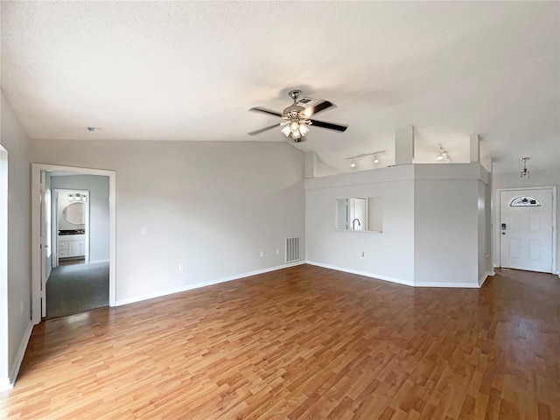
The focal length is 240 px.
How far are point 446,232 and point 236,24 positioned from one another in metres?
4.81

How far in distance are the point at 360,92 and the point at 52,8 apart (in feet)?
9.45

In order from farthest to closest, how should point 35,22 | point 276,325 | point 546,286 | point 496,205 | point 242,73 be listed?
point 496,205
point 546,286
point 276,325
point 242,73
point 35,22

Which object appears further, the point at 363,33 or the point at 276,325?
the point at 276,325

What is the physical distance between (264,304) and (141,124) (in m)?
3.07

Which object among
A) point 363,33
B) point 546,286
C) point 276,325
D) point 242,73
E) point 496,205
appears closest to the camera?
point 363,33

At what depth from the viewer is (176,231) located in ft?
14.2

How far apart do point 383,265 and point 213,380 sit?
13.3 feet

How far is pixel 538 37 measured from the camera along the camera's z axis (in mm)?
2131

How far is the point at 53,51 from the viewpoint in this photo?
1.52 meters

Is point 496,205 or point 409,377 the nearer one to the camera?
point 409,377

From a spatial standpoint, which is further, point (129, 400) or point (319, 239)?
point (319, 239)

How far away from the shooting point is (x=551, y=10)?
181 cm

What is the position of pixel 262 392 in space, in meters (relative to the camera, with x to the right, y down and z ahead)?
(-0.14, 1.44, 1.92)

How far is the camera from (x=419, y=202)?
461 centimetres

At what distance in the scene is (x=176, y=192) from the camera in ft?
14.2

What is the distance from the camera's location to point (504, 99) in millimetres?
3346

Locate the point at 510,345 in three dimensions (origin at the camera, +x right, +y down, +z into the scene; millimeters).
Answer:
(2472, 1449, 2607)

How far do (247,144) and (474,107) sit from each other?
13.2 ft

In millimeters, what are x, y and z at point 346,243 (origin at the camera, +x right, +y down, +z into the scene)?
(1572, 801, 5785)

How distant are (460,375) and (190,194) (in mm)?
4365

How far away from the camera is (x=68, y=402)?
182 cm

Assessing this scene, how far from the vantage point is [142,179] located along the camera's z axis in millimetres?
3953
